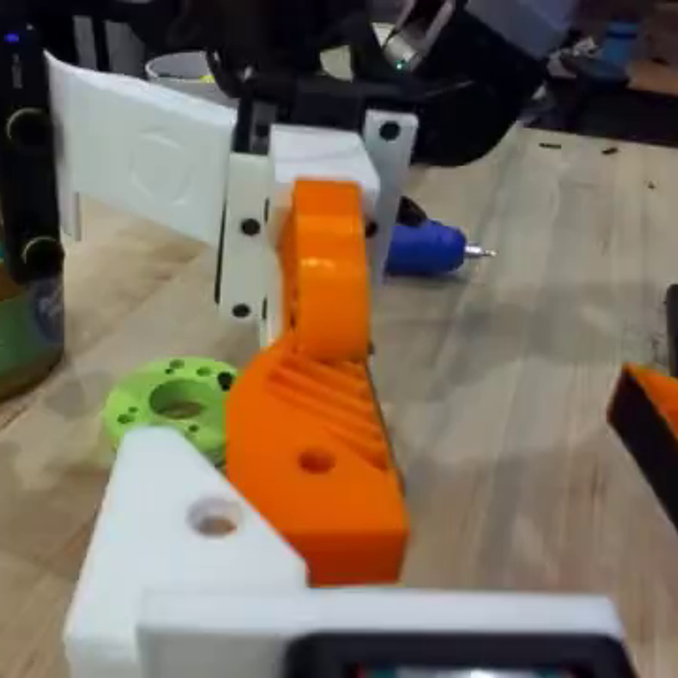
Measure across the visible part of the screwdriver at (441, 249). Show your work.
True size ≈ 4.1 cm
Edge pixels: (441, 223), (441, 274)
Size in the image = 274 - 223 = 51 px
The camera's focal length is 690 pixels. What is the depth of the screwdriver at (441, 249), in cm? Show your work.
Distance = focal length * true size / size in the image = 690 * 4.1 / 51 = 55.5 cm
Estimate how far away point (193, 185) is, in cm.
28.8
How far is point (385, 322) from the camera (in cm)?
51.9
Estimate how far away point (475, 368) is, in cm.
47.6
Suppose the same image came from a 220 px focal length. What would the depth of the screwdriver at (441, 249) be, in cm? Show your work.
Distance = focal length * true size / size in the image = 220 * 4.1 / 51 = 17.7 cm
